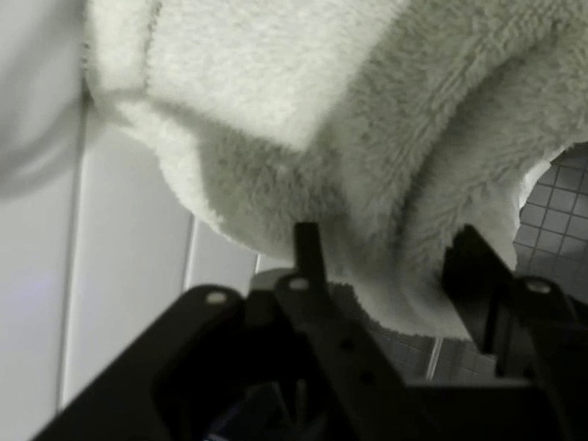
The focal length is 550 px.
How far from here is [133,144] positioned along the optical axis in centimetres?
21.6

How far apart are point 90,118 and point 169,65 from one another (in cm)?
4.8

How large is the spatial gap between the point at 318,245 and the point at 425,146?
39mm

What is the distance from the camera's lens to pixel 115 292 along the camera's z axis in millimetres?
234

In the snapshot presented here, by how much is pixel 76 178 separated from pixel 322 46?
0.10 metres

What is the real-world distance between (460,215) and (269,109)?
59 mm

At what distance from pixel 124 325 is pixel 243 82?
142 millimetres

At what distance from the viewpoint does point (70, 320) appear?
21.4 cm

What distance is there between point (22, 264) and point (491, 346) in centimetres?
14.9

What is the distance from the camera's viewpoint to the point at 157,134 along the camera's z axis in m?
0.18

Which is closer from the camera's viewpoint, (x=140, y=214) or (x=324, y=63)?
(x=324, y=63)

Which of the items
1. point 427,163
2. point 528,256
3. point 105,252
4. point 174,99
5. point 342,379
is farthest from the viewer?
point 528,256

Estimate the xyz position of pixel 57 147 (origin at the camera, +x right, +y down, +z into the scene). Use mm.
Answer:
(-80, -25, 183)

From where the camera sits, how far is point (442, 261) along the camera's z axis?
0.497ft

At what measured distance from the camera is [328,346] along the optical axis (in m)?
0.10

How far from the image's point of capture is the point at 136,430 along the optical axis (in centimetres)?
8.4

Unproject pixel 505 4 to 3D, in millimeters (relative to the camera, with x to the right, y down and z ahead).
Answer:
(48, -49, 124)

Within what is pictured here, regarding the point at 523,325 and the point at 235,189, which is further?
the point at 235,189

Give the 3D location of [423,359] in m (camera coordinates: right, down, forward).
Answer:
(0.348, 0.375, 1.499)

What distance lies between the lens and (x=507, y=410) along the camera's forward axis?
0.09m

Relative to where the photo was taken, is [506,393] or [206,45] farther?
[206,45]

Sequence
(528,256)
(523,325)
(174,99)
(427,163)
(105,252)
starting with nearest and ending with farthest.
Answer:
1. (523,325)
2. (427,163)
3. (174,99)
4. (105,252)
5. (528,256)

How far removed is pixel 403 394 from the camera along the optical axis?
0.279 feet
